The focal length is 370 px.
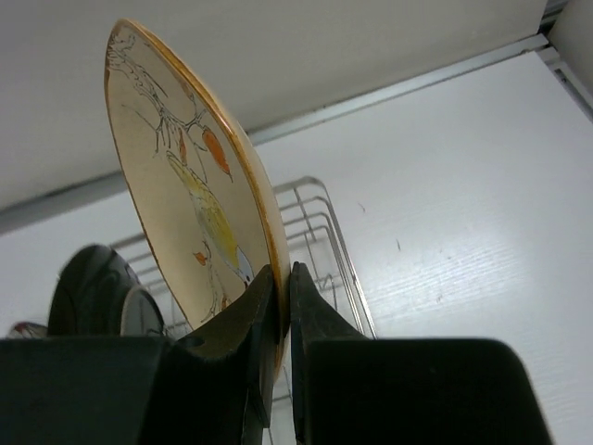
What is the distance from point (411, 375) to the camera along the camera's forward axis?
3.3 centimetres

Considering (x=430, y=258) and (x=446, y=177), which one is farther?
(x=446, y=177)

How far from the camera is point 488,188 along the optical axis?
0.440 m

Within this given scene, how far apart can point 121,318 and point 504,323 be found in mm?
364

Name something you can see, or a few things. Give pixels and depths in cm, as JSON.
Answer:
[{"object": "plate", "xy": [176, 176], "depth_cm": 20.5}]

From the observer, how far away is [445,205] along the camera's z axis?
1.456ft

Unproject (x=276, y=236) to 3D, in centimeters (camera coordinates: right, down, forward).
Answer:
(-0.8, 0.4, 12.8)

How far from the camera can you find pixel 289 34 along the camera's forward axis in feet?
1.509

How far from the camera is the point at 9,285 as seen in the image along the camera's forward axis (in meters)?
0.544

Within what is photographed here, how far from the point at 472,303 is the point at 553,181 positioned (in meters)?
0.181

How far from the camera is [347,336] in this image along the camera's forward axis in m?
0.078

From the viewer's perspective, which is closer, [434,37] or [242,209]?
[242,209]

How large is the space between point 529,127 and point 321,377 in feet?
1.760

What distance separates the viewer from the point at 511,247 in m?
0.406

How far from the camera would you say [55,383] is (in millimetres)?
33

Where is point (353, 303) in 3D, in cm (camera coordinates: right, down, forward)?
(6.3, 9.0, 41.9)

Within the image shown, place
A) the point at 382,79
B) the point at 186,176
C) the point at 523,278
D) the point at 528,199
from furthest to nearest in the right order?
the point at 382,79, the point at 528,199, the point at 523,278, the point at 186,176

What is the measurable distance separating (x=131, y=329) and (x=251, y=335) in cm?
25.7
